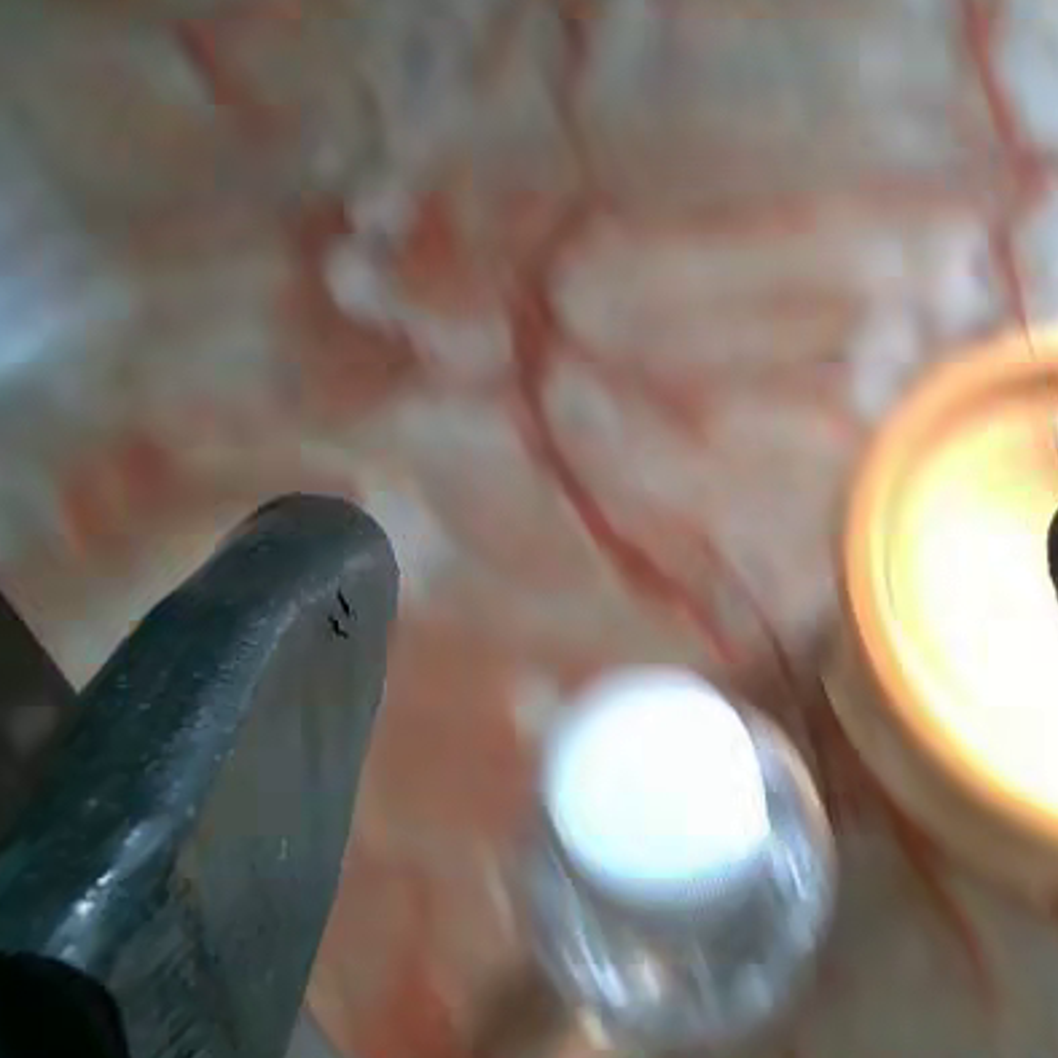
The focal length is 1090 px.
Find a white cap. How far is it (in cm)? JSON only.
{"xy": [653, 774], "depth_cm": 13.5}
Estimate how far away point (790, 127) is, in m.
0.369
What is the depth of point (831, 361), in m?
0.323
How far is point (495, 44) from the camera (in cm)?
39.5
